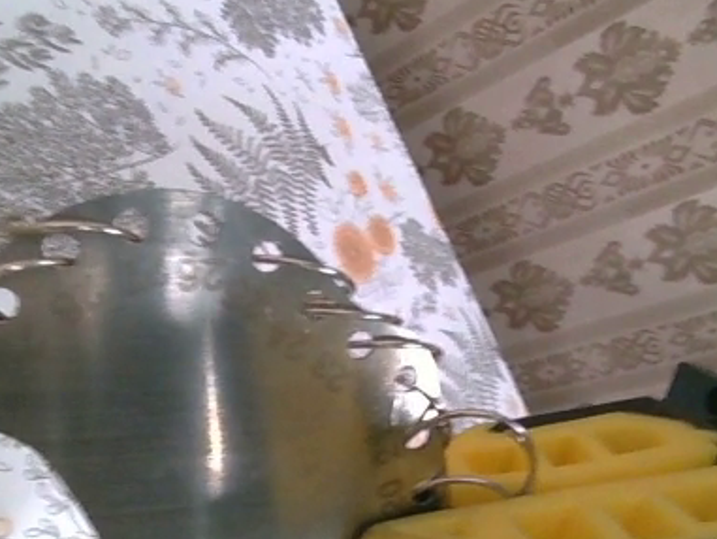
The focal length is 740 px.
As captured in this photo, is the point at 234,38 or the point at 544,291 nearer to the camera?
the point at 234,38

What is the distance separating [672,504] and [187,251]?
80mm

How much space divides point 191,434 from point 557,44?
0.55m

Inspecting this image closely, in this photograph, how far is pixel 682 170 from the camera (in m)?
0.57

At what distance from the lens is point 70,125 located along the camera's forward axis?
1.100 ft

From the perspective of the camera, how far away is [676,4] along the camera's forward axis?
54.0cm

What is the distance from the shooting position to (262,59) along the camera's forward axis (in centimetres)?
47.9

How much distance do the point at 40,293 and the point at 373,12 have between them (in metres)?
0.60

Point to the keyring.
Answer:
[198,443]

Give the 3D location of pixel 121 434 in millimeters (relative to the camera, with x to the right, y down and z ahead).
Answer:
(-30, 21, 90)

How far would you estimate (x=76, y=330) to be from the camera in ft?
0.28

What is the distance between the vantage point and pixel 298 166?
18.63 inches

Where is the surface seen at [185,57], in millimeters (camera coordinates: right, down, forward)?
(-98, -119, 419)

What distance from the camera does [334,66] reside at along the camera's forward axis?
0.55 m

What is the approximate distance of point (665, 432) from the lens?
0.13m

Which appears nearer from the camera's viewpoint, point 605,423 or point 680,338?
point 605,423

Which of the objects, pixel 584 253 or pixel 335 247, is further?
pixel 584 253

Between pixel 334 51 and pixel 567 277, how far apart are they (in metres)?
0.27
